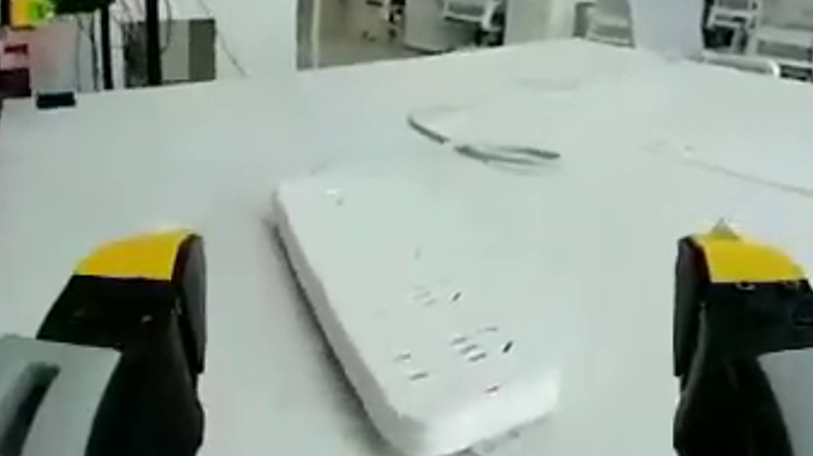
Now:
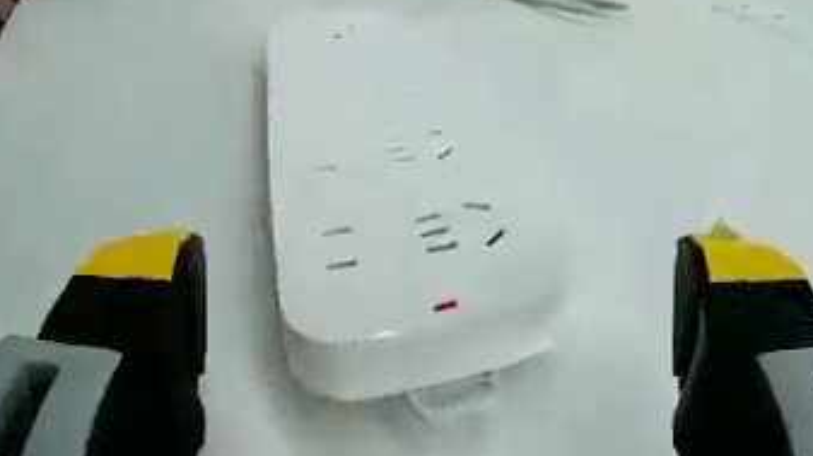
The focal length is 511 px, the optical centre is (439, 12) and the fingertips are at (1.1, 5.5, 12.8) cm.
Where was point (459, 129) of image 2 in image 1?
[463, 273]
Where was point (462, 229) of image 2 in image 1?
[485, 345]
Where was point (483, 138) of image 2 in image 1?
[481, 283]
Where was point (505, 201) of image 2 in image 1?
[510, 322]
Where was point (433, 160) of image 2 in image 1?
[450, 301]
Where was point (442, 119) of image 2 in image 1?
[448, 266]
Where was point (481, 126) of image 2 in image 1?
[479, 269]
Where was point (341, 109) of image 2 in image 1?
[371, 268]
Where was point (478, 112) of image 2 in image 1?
[471, 257]
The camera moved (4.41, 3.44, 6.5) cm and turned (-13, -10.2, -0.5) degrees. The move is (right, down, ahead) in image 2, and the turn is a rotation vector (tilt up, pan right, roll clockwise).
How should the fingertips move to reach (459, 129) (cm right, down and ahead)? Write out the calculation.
Match in image 1: (463, 273)
Lens distortion: noticeable, but triangulation still works here
With the camera's turn undone = (463, 273) rotated by (13, 10.2, 0.5) degrees = (549, 144)
Shift in x = 549 - 459 = 90 px
Pixels from centre = 549 - 439 = 110 px
Depth = (focal length * move right - pixels from centre * move ahead) / shift = (511 * 4.41 - 110 * 6.5) / 90 = (2253.51 - 715) / 90 = 1538.51 / 90 = 17.1 cm
Right of the camera = (x - centre x) * depth / focal length = (459 - 439) * 17.1 / 511 = 0.7 cm
Down from the camera = (y - centre y) * depth / focal length = (129 - 12) * 17.1 / 511 = 3.9 cm
From the fingertips = (right, down, depth) - fingertips = (0.7, 3.9, 17.1) - (1.1, 5.5, 12.8) = (-0.4, -1.6, 4.3) cm
Is that point where the fingertips would close? no
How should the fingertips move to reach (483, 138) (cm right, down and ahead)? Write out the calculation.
Match in image 1: (481, 283)
Lens distortion: noticeable, but triangulation still works here
With the camera's turn undone = (481, 283) rotated by (13, 10.2, 0.5) degrees = (566, 154)
Shift in x = 566 - 483 = 83 px
Pixels from centre = 566 - 439 = 127 px
Depth = (focal length * move right - pixels from centre * move ahead) / shift = (511 * 4.41 - 127 * 6.5) / 83 = (2253.51 - 825.5) / 83 = 1428.01 / 83 = 17.2 cm
Right of the camera = (x - centre x) * depth / focal length = (483 - 439) * 17.2 / 511 = 1.5 cm
Down from the camera = (y - centre y) * depth / focal length = (138 - 12) * 17.2 / 511 = 4.2 cm
From the fingertips = (right, down, depth) - fingertips = (1.5, 4.2, 17.2) - (1.1, 5.5, 12.8) = (0.4, -1.3, 4.4) cm
Is that point where the fingertips would close? no
